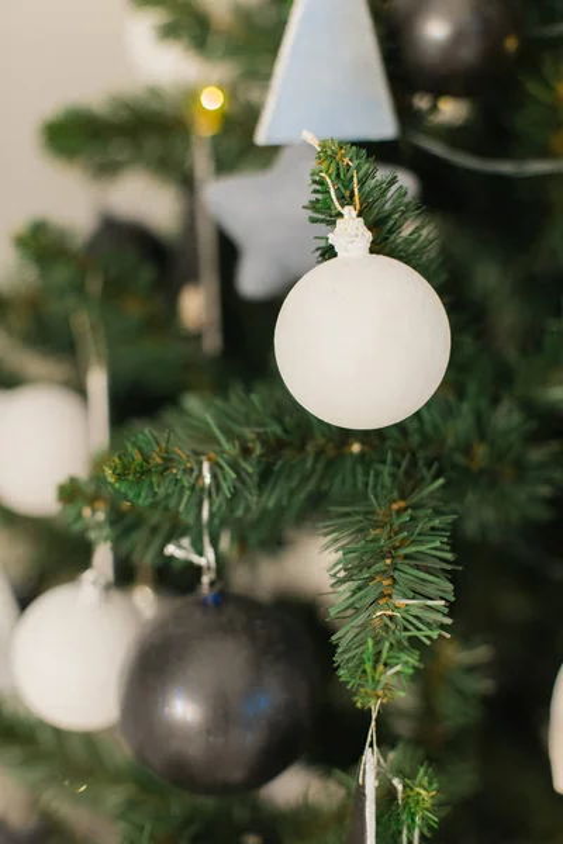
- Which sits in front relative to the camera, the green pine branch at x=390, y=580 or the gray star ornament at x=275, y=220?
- The green pine branch is in front.
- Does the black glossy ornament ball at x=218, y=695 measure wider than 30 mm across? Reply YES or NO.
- YES
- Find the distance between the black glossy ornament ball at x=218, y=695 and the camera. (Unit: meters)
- 0.450 m, roughly.
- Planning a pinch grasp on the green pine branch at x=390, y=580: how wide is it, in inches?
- Maybe 1.6 in.
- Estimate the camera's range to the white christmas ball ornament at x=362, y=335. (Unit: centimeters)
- Estimated at 39.8 cm.
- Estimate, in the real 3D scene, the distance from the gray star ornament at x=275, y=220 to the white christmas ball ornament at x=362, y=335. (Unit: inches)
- approx 6.0 in
